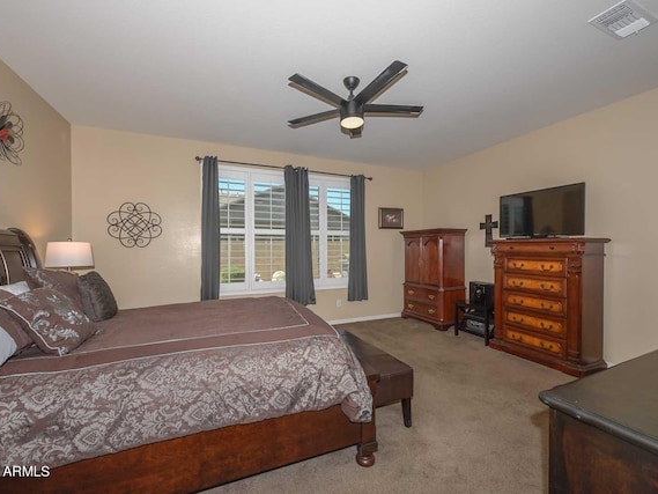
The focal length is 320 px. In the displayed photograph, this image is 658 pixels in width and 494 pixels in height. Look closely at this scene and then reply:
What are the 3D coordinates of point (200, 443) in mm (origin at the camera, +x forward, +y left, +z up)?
(1548, 624, -957)

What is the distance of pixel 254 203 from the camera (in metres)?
4.61

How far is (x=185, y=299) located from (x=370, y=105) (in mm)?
3358

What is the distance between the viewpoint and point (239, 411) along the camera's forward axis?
155cm

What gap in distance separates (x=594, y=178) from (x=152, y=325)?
4354mm

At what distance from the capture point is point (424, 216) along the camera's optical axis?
5.79 metres

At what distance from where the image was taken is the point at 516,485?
1676 millimetres

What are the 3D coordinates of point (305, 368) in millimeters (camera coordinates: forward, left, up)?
(1680, 122, -646)

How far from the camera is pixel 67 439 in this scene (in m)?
1.31

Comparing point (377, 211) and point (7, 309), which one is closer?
point (7, 309)

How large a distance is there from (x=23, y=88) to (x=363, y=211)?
4.08 metres

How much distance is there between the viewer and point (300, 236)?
4.69 m

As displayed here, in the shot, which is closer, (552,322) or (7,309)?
(7,309)

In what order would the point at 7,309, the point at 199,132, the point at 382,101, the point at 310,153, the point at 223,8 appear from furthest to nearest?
the point at 310,153
the point at 199,132
the point at 382,101
the point at 223,8
the point at 7,309

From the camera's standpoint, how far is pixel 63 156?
3.49 metres

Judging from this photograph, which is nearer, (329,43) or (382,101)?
(329,43)

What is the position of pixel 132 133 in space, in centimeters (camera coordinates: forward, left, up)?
(394, 243, 140)

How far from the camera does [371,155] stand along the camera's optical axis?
15.9ft

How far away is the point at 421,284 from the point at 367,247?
1.08 meters

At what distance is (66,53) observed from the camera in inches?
93.5

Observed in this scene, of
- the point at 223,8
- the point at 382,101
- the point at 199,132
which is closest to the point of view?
the point at 223,8

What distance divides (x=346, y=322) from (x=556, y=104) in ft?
12.8

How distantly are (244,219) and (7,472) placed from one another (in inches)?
139
